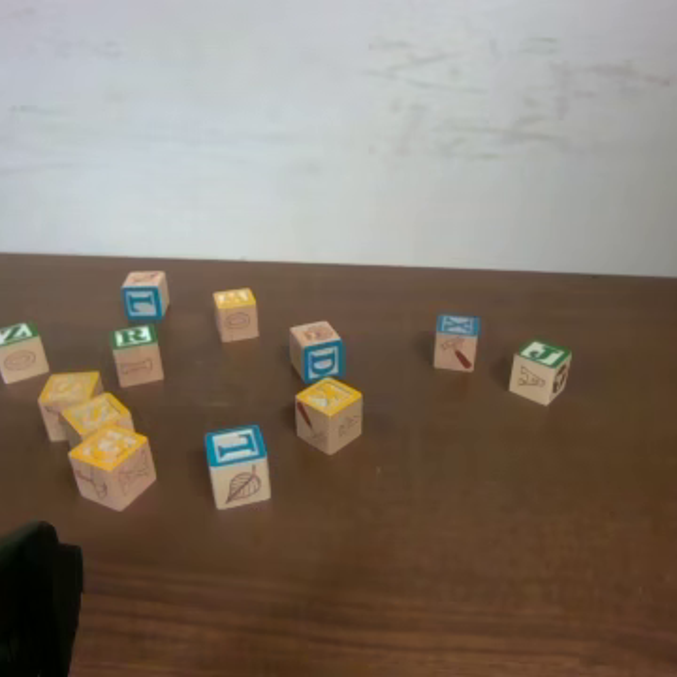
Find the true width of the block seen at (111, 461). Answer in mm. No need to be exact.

42

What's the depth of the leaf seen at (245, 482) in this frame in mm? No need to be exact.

329

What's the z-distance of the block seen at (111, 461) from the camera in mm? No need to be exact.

321

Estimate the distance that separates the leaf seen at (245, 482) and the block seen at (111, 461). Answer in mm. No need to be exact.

71

